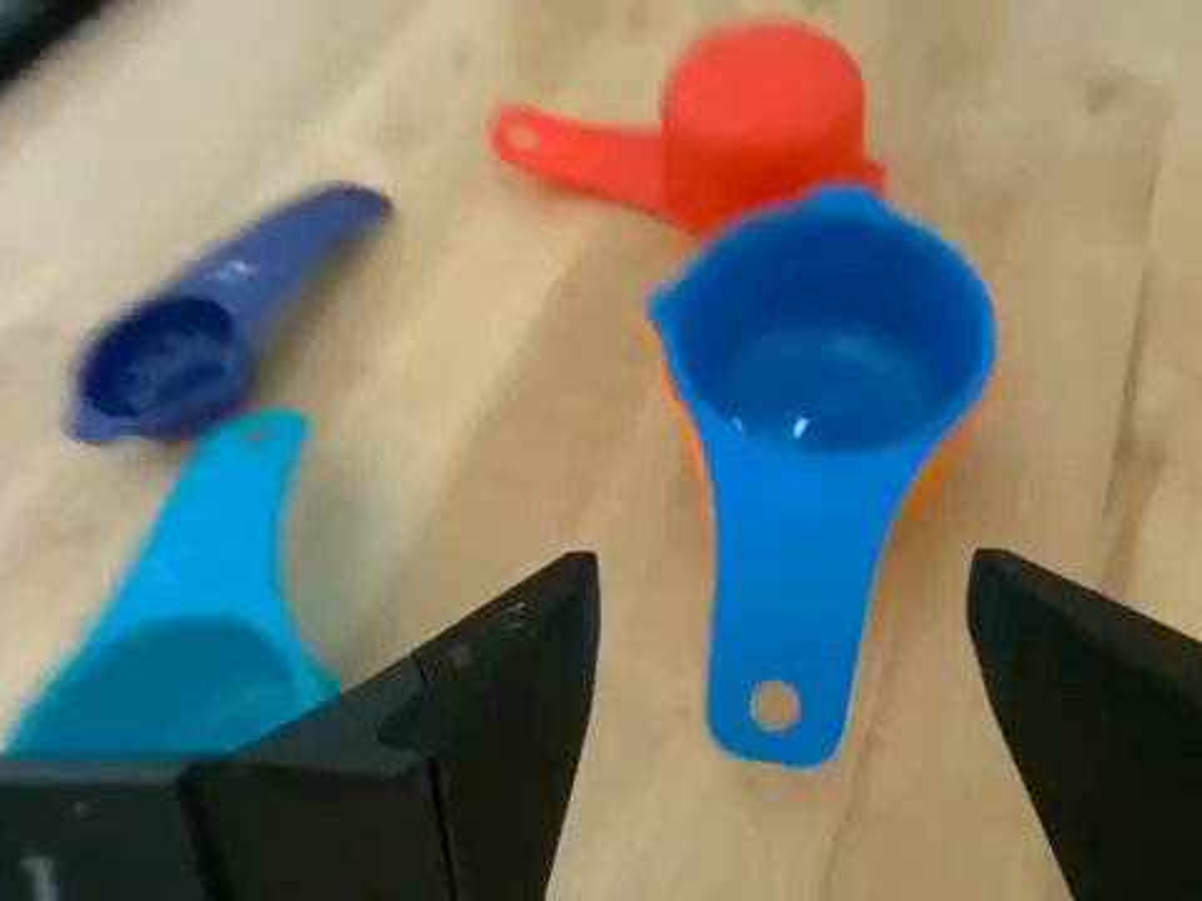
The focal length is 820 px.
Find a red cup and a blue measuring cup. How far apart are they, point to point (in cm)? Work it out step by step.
Red cup: at (760, 136), depth ≈ 26.0 cm
Blue measuring cup: at (827, 321), depth ≈ 24.4 cm
Gap in the image plane ≈ 6.5 cm
Depth gap = 26.0 - 24.4 = 1.6 cm
Straight-line distance = sqrt(gap in the image plane^2 + depth gap^2) = sqrt(6.5^2 + 1.6^2) = 6.7 cm
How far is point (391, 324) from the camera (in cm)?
28.5
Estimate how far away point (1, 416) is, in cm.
27.7
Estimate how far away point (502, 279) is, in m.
0.29
